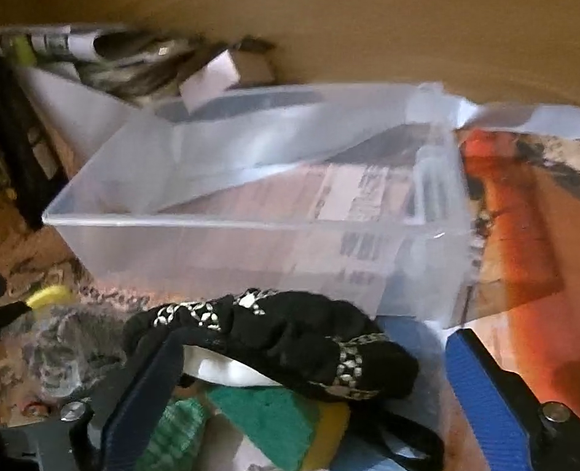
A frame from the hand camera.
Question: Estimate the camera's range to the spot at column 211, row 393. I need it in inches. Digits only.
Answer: 6.5

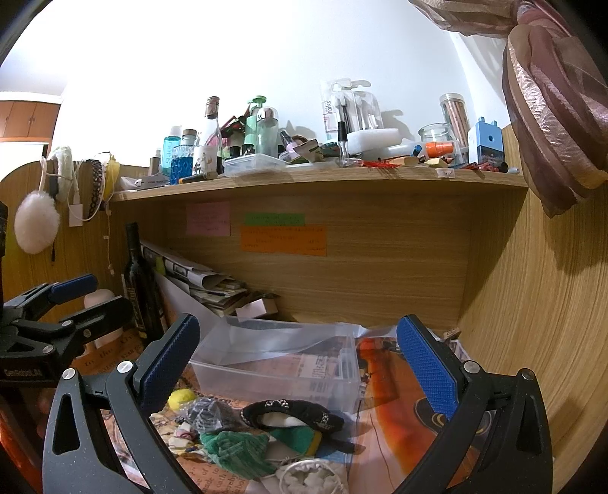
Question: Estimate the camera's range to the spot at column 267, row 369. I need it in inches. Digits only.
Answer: 16.0

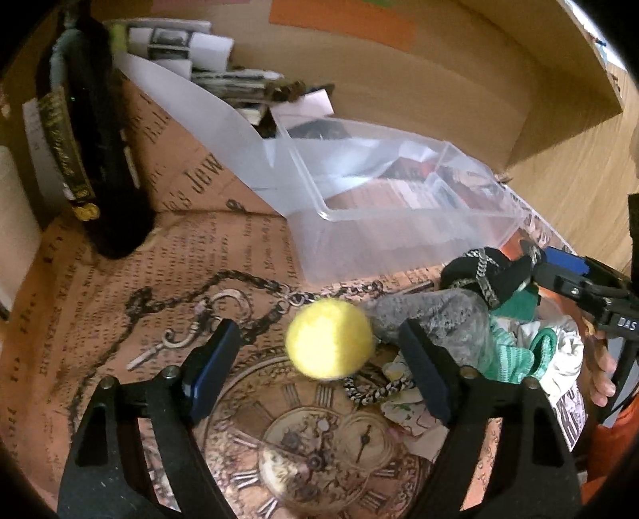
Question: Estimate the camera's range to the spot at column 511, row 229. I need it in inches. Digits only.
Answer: 8.7

